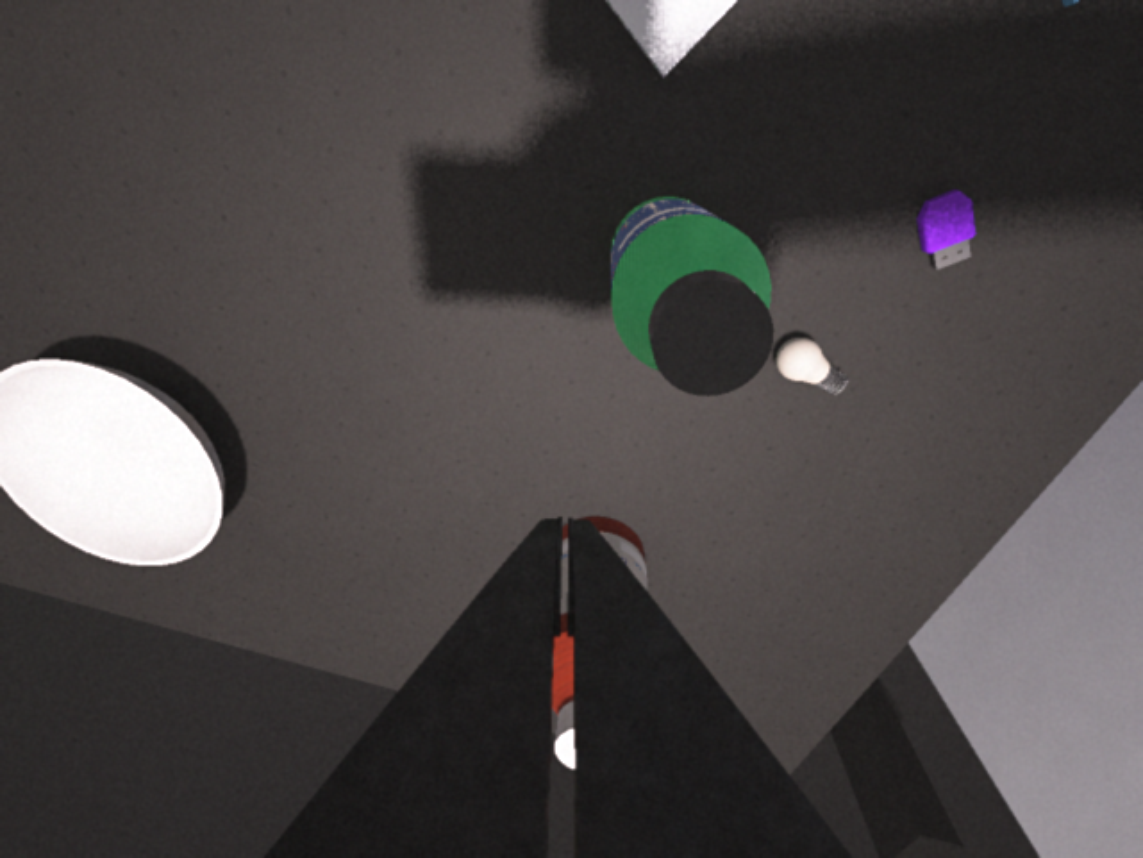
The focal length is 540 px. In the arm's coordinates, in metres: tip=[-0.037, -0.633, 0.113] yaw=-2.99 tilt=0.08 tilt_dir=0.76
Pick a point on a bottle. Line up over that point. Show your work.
Bottle: pixel (697, 310)
Spot straight below the gripper: (590, 303)
Gap right in the picture ≈ 0.029 m
Gap up in the picture ≈ 0.032 m
Picture right, in the arm's axes = (cos(yaw), sin(yaw)) = (cos(-2.99), sin(-2.99)) = (-0.989, -0.151)
Picture up, in the arm's axes = (-sin(yaw), cos(yaw)) = (0.151, -0.989)
Move = gap right · picture right + gap up · picture up = 0.029 · (-0.989, -0.151) + 0.032 · (0.151, -0.989) = (-0.024, -0.036) m
New position = tip + move = (-0.037, -0.633) + (-0.024, -0.036) = (-0.061, -0.669) m
Distance to move = √((-0.024)² + (-0.036)²) = 0.043 m
Already lined up (within 0.02 m)? 0.043 ≥ 0.02, so no
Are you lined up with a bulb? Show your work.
Bulb: pixel (809, 365)
Spot straight below the gripper: (590, 303)
Gap right in the picture ≈ 0.103 m
Gap up in the picture ≈ -0.021 m
Picture right, in the arm's axes = (cos(yaw), sin(yaw)) = (cos(-2.99), sin(-2.99)) = (-0.989, -0.151)
Picture up, in the arm's axes = (-sin(yaw), cos(yaw)) = (0.151, -0.989)
Move = gap right · picture right + gap up · picture up = 0.103 · (-0.989, -0.151) + (-0.021) · (0.151, -0.989) = (-0.105, 0.005) m
New position = tip + move = (-0.037, -0.633) + (-0.105, 0.005) = (-0.142, -0.628) m
Distance to move = √((-0.105)² + 0.005²) = 0.105 m
Lined up (within 0.02 m)? 0.105 ≥ 0.02, so no
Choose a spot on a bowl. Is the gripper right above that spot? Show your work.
Bowl: pixel (108, 462)
Spot straight below the gripper: (590, 303)
Gap right in the picture ≈ -0.281 m
Gap up in the picture ≈ -0.102 m
Picture right, in the arm's axes = (cos(yaw), sin(yaw)) = (cos(-2.99), sin(-2.99)) = (-0.989, -0.151)
Picture up, in the arm's axes = (-sin(yaw), cos(yaw)) = (0.151, -0.989)
Move = gap right · picture right + gap up · picture up = -0.281 · (-0.989, -0.151) + (-0.102) · (0.151, -0.989) = (0.263, 0.143) m
New position = tip + move = (-0.037, -0.633) + (0.263, 0.143) = (0.226, -0.490) m
Distance to move = √(0.263² + 0.143²) = 0.299 m
Lined up (within 0.02 m)? 0.299 ≥ 0.02, so no
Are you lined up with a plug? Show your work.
Plug: pixel (947, 227)
Spot straight below the gripper: (590, 303)
Gap right in the picture ≈ 0.153 m
Gap up in the picture ≈ 0.039 m
Picture right, in the arm's axes = (cos(yaw), sin(yaw)) = (cos(-2.99), sin(-2.99)) = (-0.989, -0.151)
Picture up, in the arm's axes = (-sin(yaw), cos(yaw)) = (0.151, -0.989)
Move = gap right · picture right + gap up · picture up = 0.153 · (-0.989, -0.151) + 0.039 · (0.151, -0.989) = (-0.145, -0.062) m
New position = tip + move = (-0.037, -0.633) + (-0.145, -0.062) = (-0.182, -0.695) m
Distance to move = √((-0.145)² + (-0.062)²) = 0.158 m
Lined up (within 0.02 m)? 0.158 ≥ 0.02, so no
